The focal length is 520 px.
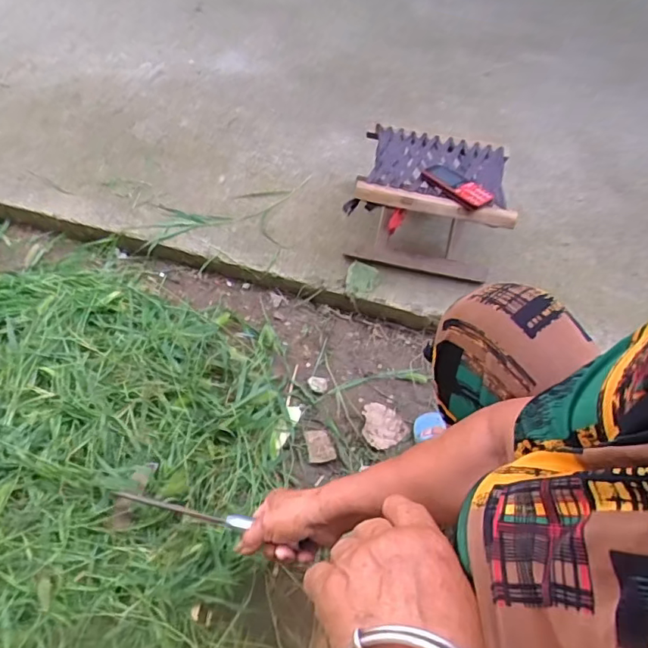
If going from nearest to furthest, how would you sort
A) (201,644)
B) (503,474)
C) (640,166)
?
(503,474) → (201,644) → (640,166)

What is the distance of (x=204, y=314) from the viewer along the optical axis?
95.1 cm

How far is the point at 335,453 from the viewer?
820 mm

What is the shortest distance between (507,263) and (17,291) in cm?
93.4

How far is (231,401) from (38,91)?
3.371 ft

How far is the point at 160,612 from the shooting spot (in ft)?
2.012

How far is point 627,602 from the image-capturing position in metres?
0.211

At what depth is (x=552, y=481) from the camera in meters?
0.268

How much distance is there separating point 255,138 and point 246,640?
1061 millimetres

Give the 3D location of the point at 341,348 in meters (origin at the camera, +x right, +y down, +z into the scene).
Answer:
(0.031, 0.045, 0.948)

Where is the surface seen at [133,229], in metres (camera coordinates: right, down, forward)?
(-0.380, -0.188, 1.030)

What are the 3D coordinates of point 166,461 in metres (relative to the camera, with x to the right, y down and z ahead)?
(-0.232, 0.202, 0.758)

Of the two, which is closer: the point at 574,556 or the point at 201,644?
the point at 574,556

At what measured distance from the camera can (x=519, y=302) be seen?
46.8 centimetres

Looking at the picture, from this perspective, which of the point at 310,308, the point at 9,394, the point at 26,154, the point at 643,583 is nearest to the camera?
the point at 643,583

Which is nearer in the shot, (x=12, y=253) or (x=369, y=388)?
(x=369, y=388)

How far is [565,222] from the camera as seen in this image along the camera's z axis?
1.155 metres

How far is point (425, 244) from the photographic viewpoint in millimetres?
1102

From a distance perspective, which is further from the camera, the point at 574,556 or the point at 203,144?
the point at 203,144

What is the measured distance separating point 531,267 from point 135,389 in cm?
79.1

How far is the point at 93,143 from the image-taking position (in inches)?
46.69

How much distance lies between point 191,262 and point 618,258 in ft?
2.954

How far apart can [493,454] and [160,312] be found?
69.6cm
